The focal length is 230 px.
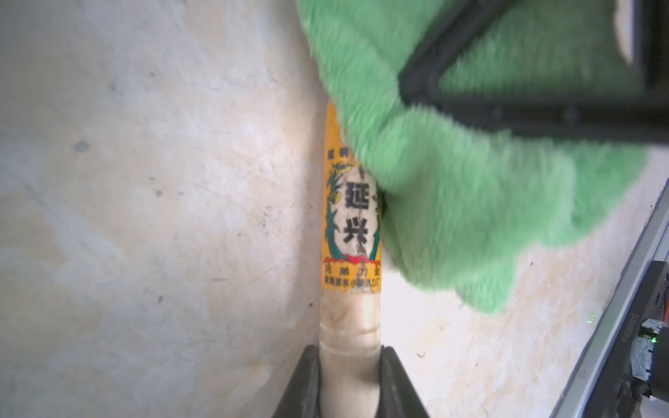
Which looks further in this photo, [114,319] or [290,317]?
[290,317]

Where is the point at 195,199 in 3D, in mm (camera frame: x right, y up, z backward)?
(-47, 7, -74)

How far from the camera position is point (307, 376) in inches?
2.90

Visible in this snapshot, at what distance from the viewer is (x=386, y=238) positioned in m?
0.098

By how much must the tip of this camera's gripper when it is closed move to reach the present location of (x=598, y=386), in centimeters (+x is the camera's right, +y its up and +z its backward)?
(23.0, -8.8, -11.2)

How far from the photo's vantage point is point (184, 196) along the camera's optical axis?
7.3 centimetres

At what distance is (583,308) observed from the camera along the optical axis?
0.200m

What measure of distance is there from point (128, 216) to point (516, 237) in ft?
0.352

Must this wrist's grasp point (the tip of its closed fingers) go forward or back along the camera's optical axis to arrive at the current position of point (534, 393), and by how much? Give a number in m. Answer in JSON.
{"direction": "forward", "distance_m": 0.075}

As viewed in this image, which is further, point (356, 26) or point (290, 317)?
point (290, 317)

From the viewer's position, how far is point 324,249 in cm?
8.1

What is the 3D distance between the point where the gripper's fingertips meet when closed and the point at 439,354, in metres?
0.062

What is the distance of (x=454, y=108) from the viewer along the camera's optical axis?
0.066 m

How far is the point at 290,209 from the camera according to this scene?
8.7 centimetres

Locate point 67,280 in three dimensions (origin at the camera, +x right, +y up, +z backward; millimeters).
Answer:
(-73, -14, -62)

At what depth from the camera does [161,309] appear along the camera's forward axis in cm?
7.1

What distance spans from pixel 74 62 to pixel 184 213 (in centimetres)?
4.4

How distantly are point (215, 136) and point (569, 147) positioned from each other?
3.91 inches

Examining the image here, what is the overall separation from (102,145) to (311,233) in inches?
2.56

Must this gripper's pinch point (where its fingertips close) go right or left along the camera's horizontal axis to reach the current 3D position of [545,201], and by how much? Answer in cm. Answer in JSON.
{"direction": "right", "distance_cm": 5.0}

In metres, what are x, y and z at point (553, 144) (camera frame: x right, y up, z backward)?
(0.053, 0.018, -0.058)

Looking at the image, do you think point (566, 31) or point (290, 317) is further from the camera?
point (290, 317)

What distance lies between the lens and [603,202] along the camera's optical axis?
0.201 feet

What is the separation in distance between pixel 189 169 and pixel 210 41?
38 mm

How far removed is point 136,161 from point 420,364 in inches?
5.50
